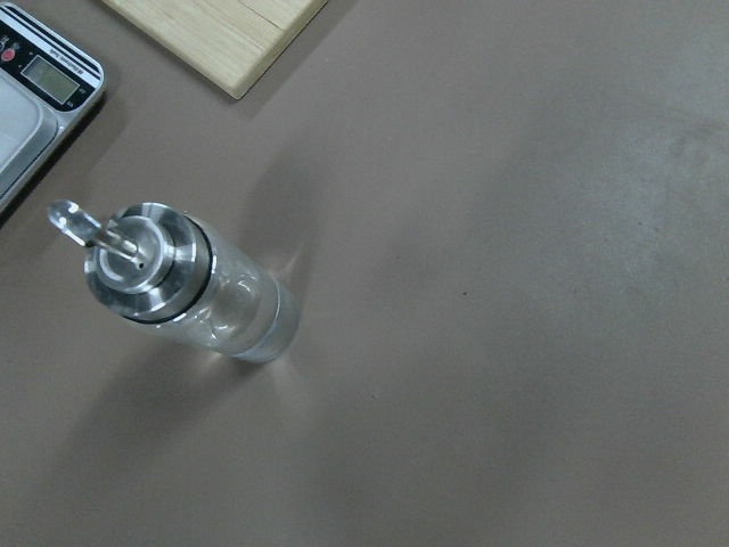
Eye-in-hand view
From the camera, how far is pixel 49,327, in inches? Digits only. 16.0
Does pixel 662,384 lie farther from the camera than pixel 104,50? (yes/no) no
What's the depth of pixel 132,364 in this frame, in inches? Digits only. 15.4
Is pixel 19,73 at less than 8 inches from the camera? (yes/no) no
